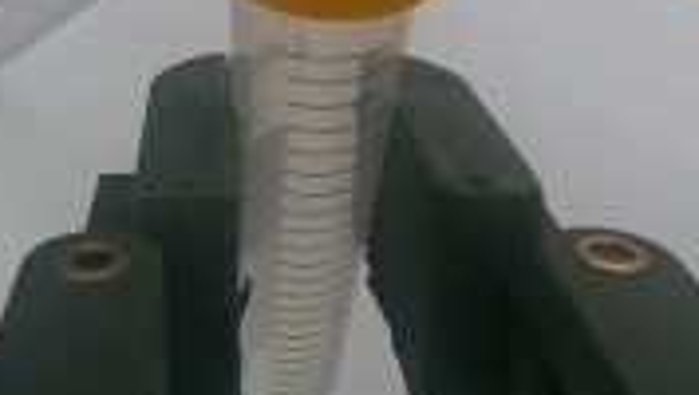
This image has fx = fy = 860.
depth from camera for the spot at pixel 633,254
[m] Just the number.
0.077

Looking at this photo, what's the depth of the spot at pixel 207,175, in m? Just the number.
0.073

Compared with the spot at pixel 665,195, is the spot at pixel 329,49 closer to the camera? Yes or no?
yes

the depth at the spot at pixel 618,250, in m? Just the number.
0.078

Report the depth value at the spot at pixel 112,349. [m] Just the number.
0.060

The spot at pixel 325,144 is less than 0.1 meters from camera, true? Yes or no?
yes

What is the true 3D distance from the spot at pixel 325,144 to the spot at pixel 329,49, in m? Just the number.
0.011

